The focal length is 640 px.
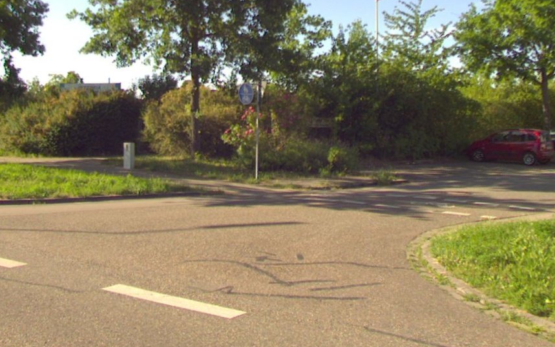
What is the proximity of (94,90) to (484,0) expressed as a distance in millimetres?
19478

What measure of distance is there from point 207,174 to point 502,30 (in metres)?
18.6

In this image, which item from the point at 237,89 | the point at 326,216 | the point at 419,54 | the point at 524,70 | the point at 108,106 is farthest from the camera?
the point at 524,70

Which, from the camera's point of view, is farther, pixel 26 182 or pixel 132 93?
pixel 132 93

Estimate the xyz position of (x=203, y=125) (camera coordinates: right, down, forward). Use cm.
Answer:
(-260, -164, 2231)

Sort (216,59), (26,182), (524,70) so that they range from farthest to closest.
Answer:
(524,70)
(216,59)
(26,182)

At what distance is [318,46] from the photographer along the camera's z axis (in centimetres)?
2728

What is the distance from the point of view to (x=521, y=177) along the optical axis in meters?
23.4

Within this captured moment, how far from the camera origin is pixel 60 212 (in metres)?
11.5

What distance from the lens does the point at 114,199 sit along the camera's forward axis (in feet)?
44.9

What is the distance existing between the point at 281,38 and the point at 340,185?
14.6ft

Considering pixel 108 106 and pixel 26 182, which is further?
pixel 108 106

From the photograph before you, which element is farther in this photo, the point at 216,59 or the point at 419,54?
the point at 419,54

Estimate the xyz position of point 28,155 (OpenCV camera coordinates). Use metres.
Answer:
(-10.08, -0.66, 25.31)

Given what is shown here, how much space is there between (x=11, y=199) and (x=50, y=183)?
2292mm

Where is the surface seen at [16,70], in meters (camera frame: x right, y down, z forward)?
(-13.72, -5.22, 32.41)

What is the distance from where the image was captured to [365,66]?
28053 mm

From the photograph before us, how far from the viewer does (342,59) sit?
1037 inches

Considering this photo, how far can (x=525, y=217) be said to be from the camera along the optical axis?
12983 mm

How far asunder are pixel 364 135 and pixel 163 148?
8.93 m

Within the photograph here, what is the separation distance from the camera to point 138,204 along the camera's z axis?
13124 millimetres

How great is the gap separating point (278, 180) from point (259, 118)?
2.73 metres

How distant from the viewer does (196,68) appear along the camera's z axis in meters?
18.6
